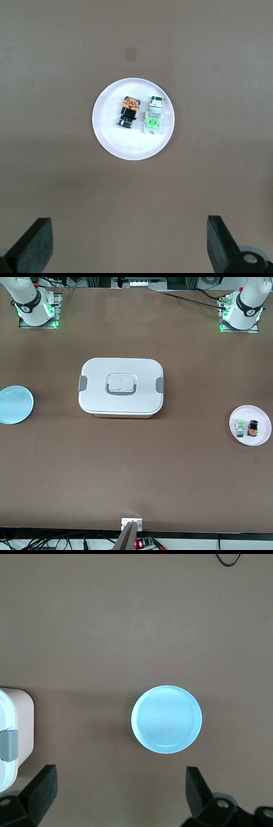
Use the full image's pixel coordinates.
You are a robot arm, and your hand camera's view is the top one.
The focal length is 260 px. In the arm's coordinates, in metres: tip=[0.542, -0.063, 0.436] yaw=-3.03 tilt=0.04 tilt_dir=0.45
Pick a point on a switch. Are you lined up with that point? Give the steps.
Switch: pixel (128, 111)
Going straight down, the gripper lands at: (150, 132)
Error right in the picture: about -0.046 m
Error up in the picture: about 0.048 m
Picture right, in the arm's axes = (cos(yaw), sin(yaw)) = (cos(-3.03), sin(-3.03)) = (-0.994, -0.111)
Picture up, in the arm's axes = (-sin(yaw), cos(yaw)) = (0.111, -0.994)
Move = error right * picture right + error up * picture up = -0.046 * (-0.994, -0.111) + 0.048 * (0.111, -0.994) = (0.051, -0.043) m
Goal = tip + move = (0.542, -0.063) + (0.051, -0.043) = (0.593, -0.106) m
Length of the move = sqrt(0.051^2 + (-0.043)^2) = 0.067 m
Lined up (within 0.02 m)? 0.067 >= 0.02, so no
